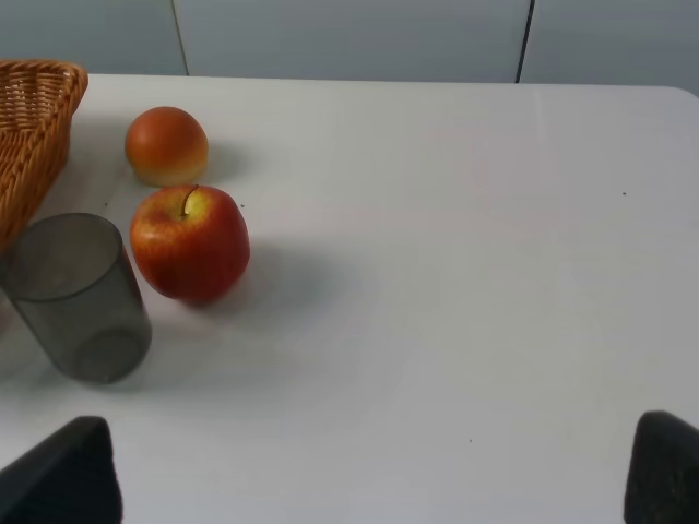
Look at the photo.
Relative to my fingers, the cup near (79, 297) is on my left.
In the gripper's forward direction, the gap from the tips to the cup near (79, 297) measures 22.2 cm.
